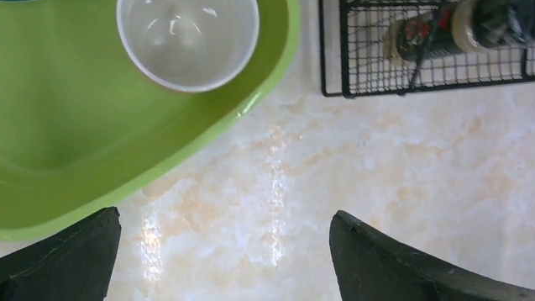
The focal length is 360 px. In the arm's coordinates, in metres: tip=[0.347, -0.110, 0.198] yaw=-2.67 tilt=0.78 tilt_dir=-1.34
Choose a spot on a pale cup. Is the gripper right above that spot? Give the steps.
Pale cup: at (187, 23)
Where the gripper would land: (175, 170)
Error right in the image ≈ 0.011 m
Error up in the image ≈ 0.126 m
Image right, in the arm's axes = (cos(yaw), sin(yaw)) = (cos(-2.67), sin(-2.67)) = (-0.891, -0.454)
Image up, in the arm's axes = (-sin(yaw), cos(yaw)) = (0.454, -0.891)
Move = error right × image right + error up × image up = 0.011 × (-0.891, -0.454) + 0.126 × (0.454, -0.891) = (0.047, -0.117) m
New position = tip + move = (0.347, -0.110) + (0.047, -0.117) = (0.394, -0.227) m
Distance to move = √(0.047² + (-0.117)²) = 0.126 m
Lined up (within 0.02 m)? 0.126 ≥ 0.02, so no
